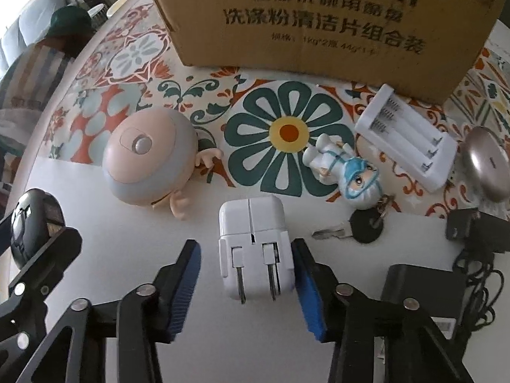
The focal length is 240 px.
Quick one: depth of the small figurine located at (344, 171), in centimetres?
11.8 centimetres from the camera.

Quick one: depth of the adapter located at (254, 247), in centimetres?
9.1 centimetres from the camera.

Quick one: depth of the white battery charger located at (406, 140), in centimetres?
13.1 centimetres from the camera.

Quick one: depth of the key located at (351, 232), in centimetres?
12.6 centimetres from the camera.

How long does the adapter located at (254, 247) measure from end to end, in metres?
Best guess, 0.042 metres.

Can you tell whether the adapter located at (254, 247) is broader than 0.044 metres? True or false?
false

